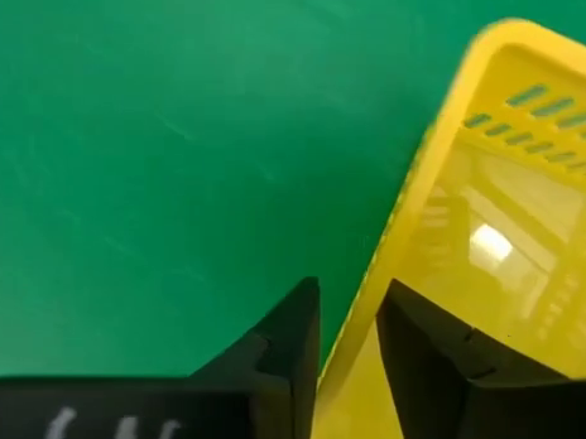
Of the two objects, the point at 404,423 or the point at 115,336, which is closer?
the point at 404,423

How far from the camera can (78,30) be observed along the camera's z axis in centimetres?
13.6

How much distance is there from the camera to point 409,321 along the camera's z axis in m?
0.08

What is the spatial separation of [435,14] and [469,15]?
0.01 meters

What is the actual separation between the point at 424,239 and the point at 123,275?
108 millimetres

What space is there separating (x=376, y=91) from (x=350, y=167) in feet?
0.09

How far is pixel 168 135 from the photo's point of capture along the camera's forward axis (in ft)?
0.47

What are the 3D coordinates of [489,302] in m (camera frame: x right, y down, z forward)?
(0.069, 0.029, 0.141)

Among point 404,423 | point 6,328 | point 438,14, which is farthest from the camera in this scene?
point 6,328

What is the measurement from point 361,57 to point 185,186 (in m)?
0.07

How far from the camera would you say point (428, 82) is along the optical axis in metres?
0.14

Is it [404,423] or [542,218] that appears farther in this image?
[542,218]

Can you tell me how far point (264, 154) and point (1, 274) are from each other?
0.345 feet

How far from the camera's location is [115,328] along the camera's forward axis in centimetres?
15.4

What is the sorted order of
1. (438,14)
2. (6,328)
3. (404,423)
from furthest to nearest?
1. (6,328)
2. (438,14)
3. (404,423)

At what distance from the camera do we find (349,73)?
137mm

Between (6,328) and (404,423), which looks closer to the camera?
(404,423)

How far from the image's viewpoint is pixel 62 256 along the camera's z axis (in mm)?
150

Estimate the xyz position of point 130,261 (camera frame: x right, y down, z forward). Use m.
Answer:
(-0.058, 0.015, 0.150)

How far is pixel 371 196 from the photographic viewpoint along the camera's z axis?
0.473 ft

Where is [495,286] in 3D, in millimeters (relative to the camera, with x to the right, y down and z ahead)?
(71, 24, 140)

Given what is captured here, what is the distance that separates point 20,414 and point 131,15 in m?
0.13

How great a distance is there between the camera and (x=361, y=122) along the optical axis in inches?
5.51
